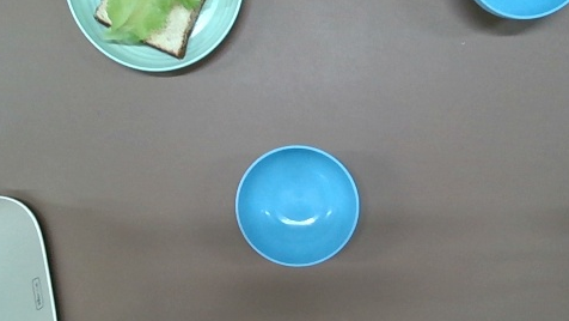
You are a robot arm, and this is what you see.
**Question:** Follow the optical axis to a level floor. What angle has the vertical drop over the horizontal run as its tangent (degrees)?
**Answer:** Around 84°.

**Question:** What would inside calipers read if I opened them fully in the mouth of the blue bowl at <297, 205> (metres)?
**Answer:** Around 0.125 m.

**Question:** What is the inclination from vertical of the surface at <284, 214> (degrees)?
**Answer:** Around 82°.

